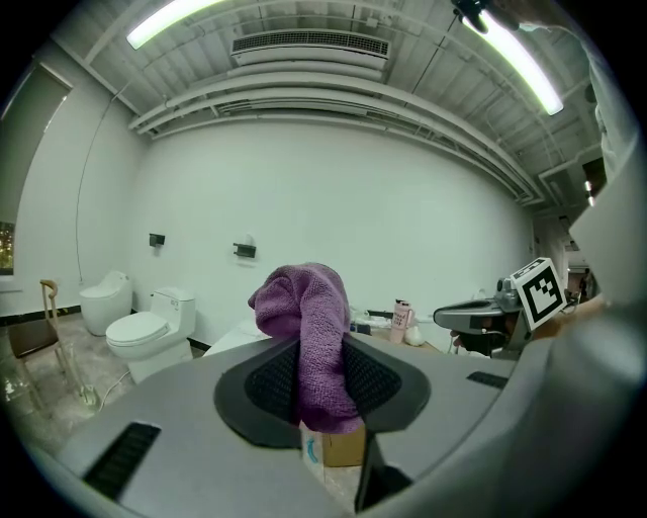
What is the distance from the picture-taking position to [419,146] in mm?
1295

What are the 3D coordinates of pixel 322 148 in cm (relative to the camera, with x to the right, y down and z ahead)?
(0.4, -106.2, 126.4)

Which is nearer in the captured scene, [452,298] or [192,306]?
[192,306]

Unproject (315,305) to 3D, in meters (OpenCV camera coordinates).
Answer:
(-0.005, 0.031, 0.100)

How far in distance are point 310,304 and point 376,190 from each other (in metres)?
1.424

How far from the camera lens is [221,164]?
4.058 ft

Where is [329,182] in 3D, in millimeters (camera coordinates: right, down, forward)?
(56, -678, 1256)

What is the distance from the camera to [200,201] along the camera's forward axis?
1223mm

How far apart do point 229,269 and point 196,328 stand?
747 millimetres

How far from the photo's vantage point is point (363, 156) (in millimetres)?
1272

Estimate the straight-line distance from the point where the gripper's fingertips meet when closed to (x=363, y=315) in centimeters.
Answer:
108.1

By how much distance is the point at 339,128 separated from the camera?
127.4 cm

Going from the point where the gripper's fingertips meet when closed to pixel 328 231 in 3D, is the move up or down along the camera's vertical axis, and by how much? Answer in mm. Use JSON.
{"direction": "up", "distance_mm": 289}

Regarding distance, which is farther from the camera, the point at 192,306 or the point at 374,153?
the point at 374,153

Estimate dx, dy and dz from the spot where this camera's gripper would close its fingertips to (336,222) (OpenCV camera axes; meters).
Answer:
(0.105, -0.368, 1.140)

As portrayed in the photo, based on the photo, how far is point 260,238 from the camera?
123.0 cm

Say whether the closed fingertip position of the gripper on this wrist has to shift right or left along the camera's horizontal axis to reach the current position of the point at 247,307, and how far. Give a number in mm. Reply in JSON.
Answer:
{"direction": "left", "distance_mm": 660}

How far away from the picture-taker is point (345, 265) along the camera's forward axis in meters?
1.244

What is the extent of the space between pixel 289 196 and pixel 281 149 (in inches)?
20.95

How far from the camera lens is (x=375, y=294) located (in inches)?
49.11

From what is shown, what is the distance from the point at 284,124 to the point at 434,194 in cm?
170.5

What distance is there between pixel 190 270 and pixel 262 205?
0.946 meters

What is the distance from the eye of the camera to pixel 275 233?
1.234 metres

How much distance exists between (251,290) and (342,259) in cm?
81.3
